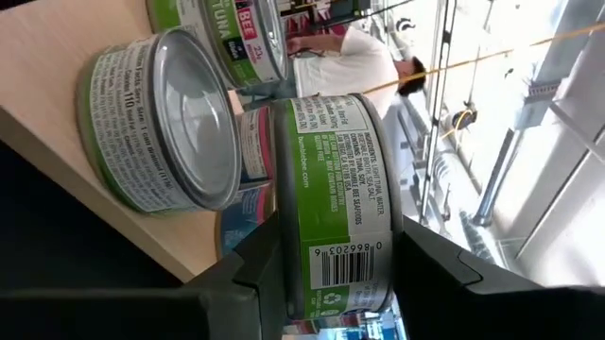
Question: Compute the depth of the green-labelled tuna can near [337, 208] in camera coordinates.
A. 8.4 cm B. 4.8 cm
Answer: A.

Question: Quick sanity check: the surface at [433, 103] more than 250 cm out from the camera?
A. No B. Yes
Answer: B.

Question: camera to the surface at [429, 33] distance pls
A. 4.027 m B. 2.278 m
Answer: A.

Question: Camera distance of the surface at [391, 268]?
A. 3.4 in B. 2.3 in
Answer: A.

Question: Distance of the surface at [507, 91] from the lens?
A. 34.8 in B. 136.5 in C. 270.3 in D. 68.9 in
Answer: B.

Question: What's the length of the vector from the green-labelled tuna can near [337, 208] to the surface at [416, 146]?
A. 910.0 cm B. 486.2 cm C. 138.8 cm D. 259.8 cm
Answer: B.

